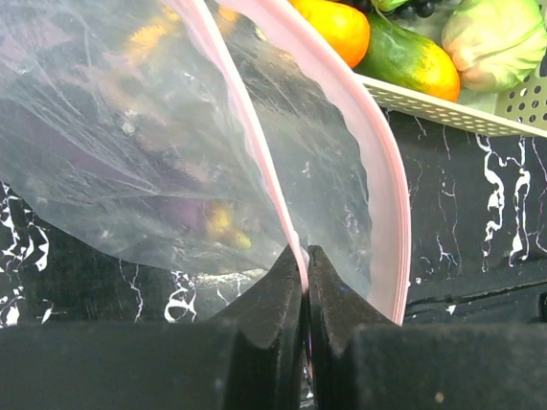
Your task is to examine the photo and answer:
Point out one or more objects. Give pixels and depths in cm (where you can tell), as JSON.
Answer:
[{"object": "zip-top bag", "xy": [86, 114]}, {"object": "eggplant", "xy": [191, 214]}, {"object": "zipper", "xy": [382, 171]}, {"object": "basket", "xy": [526, 104], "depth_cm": 39.7}, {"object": "cabbage", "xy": [498, 33], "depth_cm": 34.1}]

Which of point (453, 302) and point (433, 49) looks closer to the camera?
point (433, 49)

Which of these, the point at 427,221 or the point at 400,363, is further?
the point at 427,221

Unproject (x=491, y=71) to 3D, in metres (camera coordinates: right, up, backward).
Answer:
(0.198, 0.121, -0.356)

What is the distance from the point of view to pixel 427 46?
35.9cm

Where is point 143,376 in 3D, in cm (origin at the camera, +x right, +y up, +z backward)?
(-1.0, -1.3, -3.2)

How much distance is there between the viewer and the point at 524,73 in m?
0.362

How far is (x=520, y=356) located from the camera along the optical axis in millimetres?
30

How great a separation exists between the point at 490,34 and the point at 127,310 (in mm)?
395

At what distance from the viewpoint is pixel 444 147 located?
1.403ft

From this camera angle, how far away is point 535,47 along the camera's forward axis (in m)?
0.350

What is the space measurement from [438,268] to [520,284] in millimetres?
119

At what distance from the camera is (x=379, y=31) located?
35.1 centimetres

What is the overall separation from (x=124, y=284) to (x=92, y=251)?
0.038m

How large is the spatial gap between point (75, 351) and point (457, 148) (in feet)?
1.501

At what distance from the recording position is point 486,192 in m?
0.443

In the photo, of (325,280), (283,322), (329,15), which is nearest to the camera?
(283,322)

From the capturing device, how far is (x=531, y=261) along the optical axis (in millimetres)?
463
